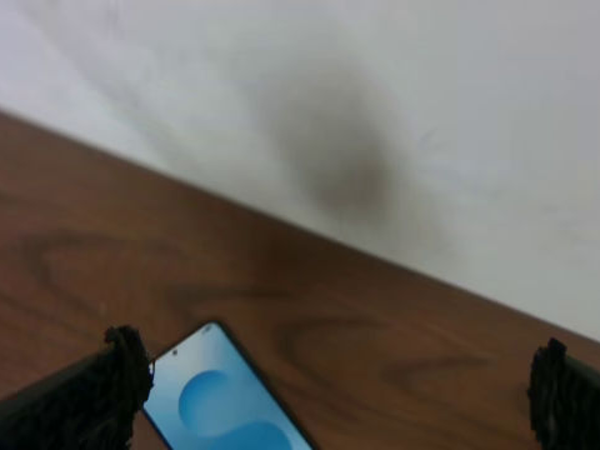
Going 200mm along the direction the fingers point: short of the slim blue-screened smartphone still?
No
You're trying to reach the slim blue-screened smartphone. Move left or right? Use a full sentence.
Relative to the end effector, the slim blue-screened smartphone falls on the left.
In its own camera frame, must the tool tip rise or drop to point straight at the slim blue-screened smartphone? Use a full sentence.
For the fingers to point right at the slim blue-screened smartphone, the wrist-cam view says move down.
